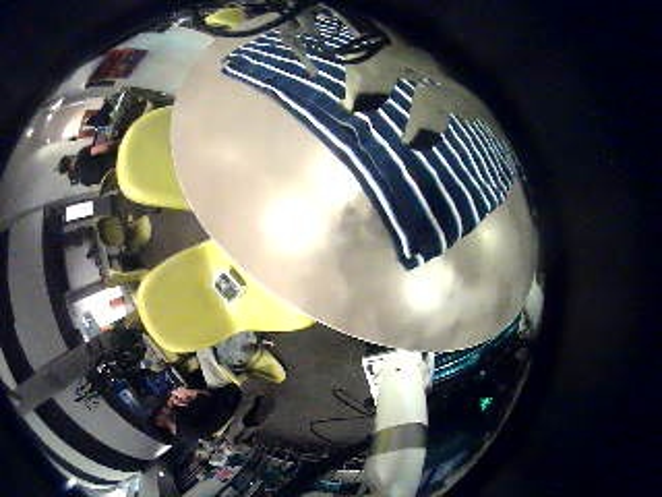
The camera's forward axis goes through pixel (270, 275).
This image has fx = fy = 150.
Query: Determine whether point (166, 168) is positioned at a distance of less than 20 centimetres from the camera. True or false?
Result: false
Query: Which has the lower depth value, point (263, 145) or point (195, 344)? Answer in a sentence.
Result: The nearer one is point (263, 145).
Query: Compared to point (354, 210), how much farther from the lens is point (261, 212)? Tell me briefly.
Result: About 5.3 centimetres further away.
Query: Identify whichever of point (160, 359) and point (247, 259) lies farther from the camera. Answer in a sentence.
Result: I think point (160, 359).
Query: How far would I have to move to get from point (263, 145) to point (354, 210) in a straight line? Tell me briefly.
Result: Around 13.8 centimetres.
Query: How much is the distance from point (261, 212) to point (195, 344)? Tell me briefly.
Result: Straight line: 67.7 centimetres.
